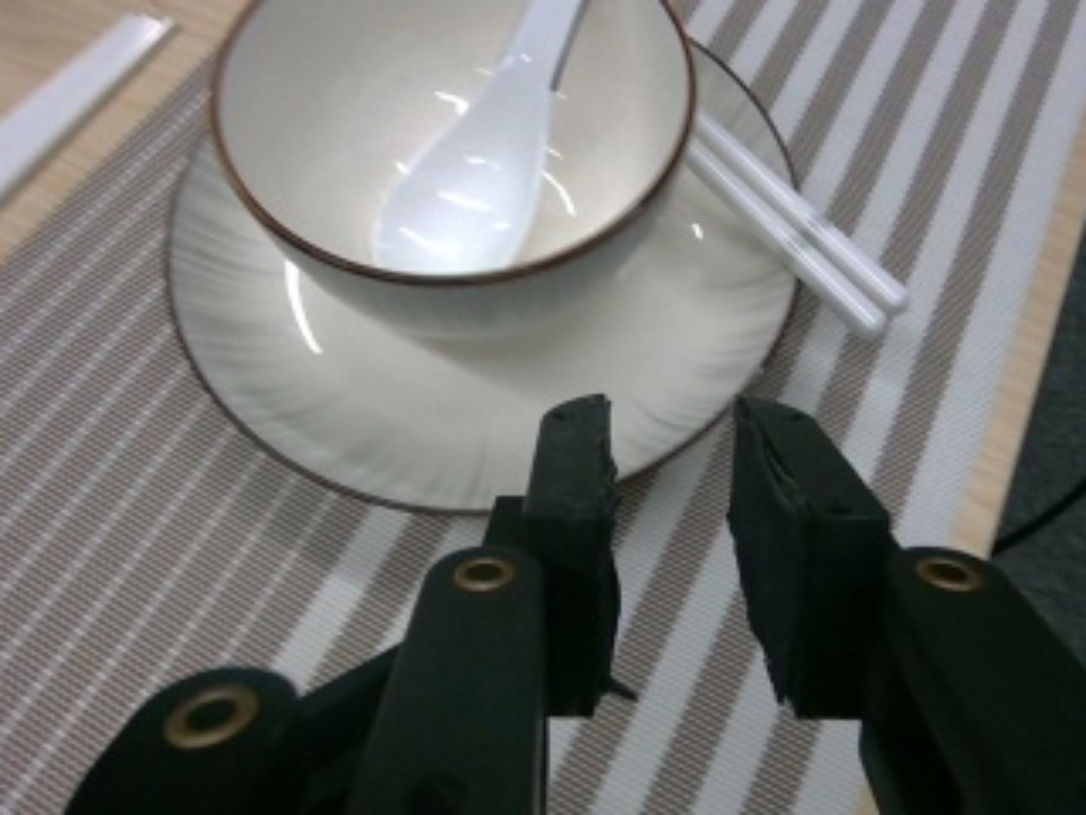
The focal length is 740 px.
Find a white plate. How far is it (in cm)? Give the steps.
Position in the image: (398, 415)
Endpoints: (173, 318), (770, 352)
Size in pixels = sqrt((770 - 173)^2 + (352 - 318)^2) = 598 px
Actual size ≈ 15.8 cm
Depth = focal length * actual size / size in pixels = 740 * 15.8 / 598 = 19.6 cm
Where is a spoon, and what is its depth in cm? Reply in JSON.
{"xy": [456, 222], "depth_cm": 20.3}
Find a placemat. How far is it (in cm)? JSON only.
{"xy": [120, 555], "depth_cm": 20.0}
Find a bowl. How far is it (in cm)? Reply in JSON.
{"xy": [351, 76], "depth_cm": 21.0}
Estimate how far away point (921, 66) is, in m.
0.281
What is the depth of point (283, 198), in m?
0.185
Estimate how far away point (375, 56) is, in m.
0.212
